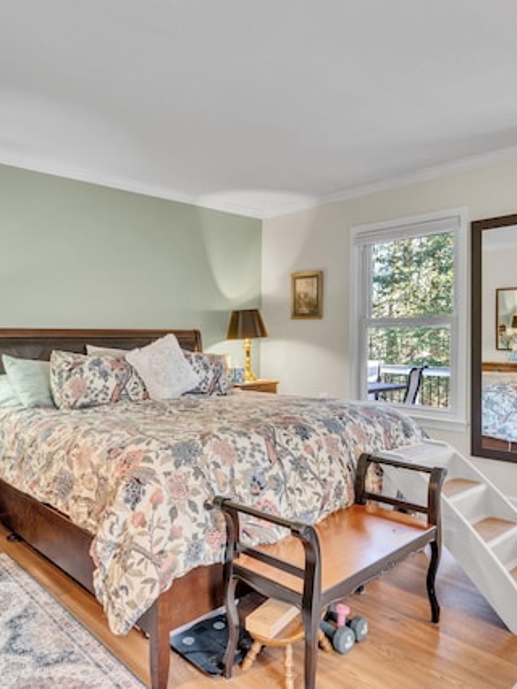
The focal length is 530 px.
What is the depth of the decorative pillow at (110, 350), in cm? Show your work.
Opposite edges: (85, 347), (128, 352)
Actual size ~ 31.6 cm
Apparent size = sqrt((128 - 85)**2 + (352 - 347)**2) = 43 px
Depth = focal length * actual size / apparent size = 530 * 31.6 / 43 = 389.5 cm
